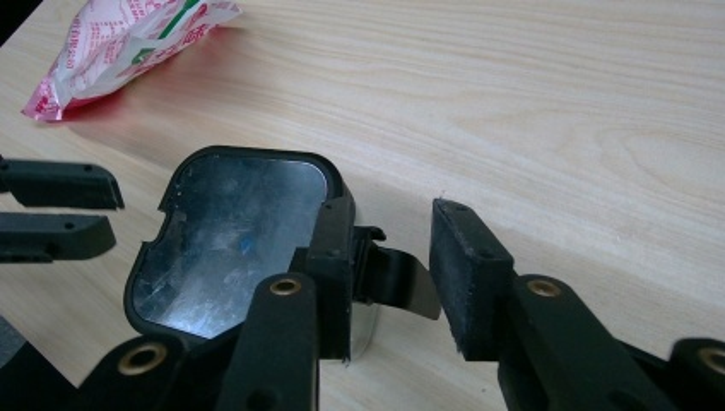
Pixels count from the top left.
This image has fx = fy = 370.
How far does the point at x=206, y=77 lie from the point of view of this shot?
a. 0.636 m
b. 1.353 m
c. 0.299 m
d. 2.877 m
c

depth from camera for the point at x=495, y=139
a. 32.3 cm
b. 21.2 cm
b

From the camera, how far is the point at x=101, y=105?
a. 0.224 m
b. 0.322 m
b

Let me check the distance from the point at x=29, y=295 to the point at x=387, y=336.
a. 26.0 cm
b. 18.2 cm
a

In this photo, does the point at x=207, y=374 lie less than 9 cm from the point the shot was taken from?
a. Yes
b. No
a

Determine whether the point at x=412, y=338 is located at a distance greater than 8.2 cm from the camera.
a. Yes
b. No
a

